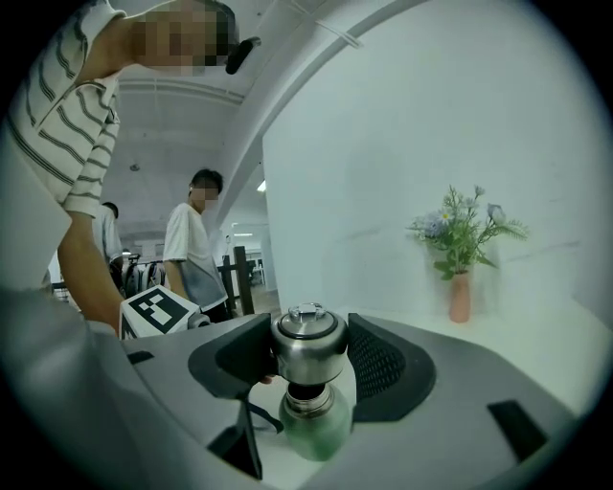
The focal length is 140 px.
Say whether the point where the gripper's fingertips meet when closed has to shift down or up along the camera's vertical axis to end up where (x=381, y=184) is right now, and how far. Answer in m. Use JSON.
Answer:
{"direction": "up", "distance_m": 0.255}

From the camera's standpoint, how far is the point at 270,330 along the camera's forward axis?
0.087 meters

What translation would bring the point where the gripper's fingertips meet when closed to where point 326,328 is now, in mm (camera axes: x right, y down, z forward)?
(19, -1, -25)

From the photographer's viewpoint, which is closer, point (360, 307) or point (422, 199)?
point (422, 199)

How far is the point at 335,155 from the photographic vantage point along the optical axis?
565mm

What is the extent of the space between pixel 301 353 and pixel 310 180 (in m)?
0.729

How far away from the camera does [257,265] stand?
4.791m

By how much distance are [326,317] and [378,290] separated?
456mm

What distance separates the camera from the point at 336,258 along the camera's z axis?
1.973 ft

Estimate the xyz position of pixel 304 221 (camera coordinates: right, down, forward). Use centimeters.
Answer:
(-1.5, -11.8, 74.7)

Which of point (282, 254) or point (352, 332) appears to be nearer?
point (352, 332)

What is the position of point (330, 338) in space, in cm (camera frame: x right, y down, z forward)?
(1.4, 5.7, 7.8)

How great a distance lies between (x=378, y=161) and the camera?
16.94 inches

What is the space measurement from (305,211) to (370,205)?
35.3 cm

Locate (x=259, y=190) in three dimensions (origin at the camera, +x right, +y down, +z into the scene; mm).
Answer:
(-1290, -1434, 3660)

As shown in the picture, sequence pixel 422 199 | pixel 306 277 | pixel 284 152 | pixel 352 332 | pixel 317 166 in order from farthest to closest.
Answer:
pixel 284 152 → pixel 306 277 → pixel 317 166 → pixel 422 199 → pixel 352 332

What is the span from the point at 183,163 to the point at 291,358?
4163 mm

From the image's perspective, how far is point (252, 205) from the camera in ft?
14.325

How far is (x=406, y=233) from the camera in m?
0.389

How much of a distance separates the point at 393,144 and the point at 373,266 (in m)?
0.423

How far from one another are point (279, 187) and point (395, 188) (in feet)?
2.391

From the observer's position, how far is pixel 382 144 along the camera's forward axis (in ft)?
1.347

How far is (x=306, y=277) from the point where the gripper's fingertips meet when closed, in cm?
66.4

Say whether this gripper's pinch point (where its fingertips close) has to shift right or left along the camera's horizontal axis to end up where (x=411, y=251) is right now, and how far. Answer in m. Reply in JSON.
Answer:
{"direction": "right", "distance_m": 0.321}

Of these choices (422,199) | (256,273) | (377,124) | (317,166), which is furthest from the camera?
(256,273)

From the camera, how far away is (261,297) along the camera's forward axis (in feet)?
13.318

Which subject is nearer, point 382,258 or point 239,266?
point 382,258
